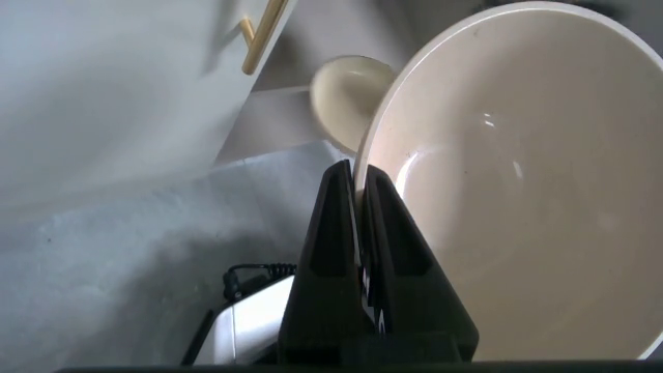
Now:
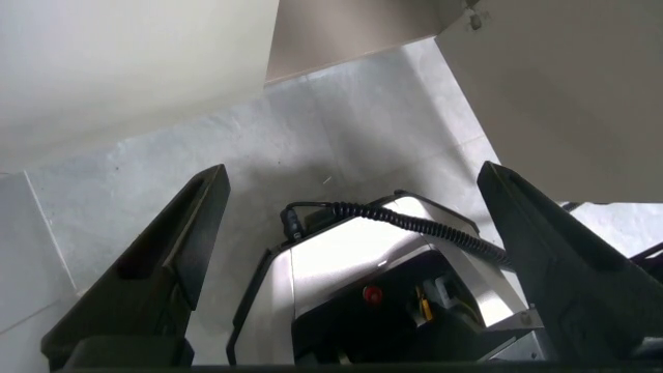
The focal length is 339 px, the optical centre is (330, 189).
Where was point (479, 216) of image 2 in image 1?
hidden
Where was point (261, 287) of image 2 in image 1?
[204, 344]
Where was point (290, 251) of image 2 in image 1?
[232, 308]
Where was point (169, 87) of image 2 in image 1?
[135, 164]
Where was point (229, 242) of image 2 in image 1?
[162, 314]
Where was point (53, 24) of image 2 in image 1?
[84, 117]
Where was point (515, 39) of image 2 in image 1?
hidden
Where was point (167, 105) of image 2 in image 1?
[125, 179]
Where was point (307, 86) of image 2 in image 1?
[244, 169]
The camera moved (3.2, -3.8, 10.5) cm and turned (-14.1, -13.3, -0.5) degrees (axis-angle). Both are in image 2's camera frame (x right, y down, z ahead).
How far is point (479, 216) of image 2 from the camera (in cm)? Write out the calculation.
In image 1: hidden, so can't triangulate
Depth by eye ≈ 86.3 cm
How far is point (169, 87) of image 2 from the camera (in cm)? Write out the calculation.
In image 1: (135, 164)
Lens distortion: small
Corrected for the turn = (135, 164) rotated by (14.1, 13.3, 0.5) degrees = (223, 82)
Parallax in x = 223 - 169 = 54 px
Pixels from centre = 223 - 330 = -107 px
Depth = (focal length × move right - pixels from centre × move ahead) / parallax = (339 × 3.2 - (-107) × 10.5) / 54 = (1084.8 - (-1123.5)) / 54 = 2208.3 / 54 = 40.9 cm
